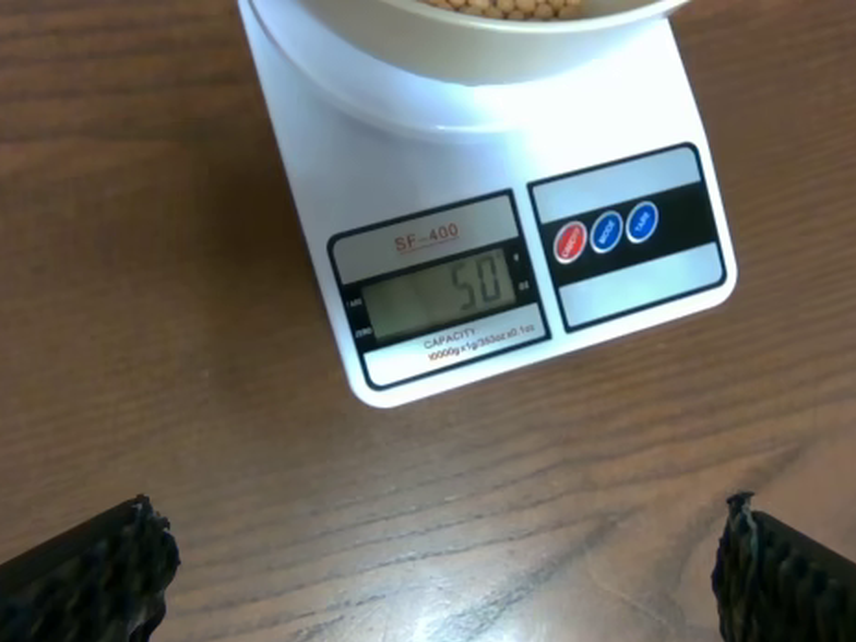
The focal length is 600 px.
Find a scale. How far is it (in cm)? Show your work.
Pixel: (511, 205)
Edges: (297, 209), (692, 95)
Apparent size = √((692 − 297)² + (209 − 95)²) = 411 px
Actual size ≈ 15.0 cm
Depth = focal length × actual size / apparent size = 600 × 15.0 / 411 = 21.9 cm
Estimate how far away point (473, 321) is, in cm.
21.0
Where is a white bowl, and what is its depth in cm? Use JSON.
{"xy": [467, 48], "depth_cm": 14.1}
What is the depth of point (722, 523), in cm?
23.1
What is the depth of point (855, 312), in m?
0.25
